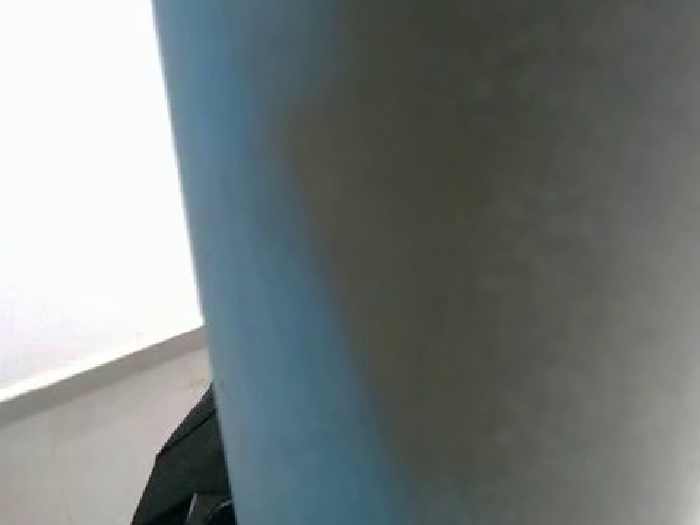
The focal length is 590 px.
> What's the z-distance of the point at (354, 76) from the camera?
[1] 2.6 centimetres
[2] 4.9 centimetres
[2] 4.9 centimetres
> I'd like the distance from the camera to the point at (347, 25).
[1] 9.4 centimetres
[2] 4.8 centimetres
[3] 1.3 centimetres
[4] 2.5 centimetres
[2] 4.8 centimetres
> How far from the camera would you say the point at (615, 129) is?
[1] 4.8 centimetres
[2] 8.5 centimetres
[1] 4.8 centimetres
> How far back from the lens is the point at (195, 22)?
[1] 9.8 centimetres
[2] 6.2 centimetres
[2] 6.2 centimetres
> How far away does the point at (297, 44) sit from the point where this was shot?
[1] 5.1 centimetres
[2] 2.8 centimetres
[1] 5.1 centimetres
